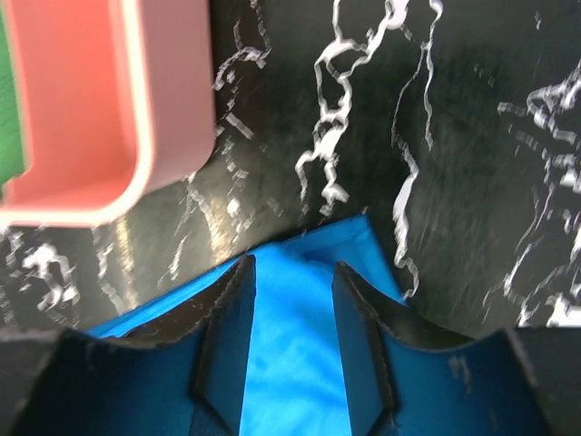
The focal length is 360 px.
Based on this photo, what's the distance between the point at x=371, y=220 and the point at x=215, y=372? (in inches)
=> around 5.1 inches
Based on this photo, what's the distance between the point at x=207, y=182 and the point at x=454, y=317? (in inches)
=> around 6.2 inches
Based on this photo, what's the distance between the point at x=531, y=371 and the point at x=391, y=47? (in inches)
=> around 6.8 inches
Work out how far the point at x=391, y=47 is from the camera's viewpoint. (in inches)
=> around 6.7 inches
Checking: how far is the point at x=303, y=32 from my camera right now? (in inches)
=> around 6.9 inches
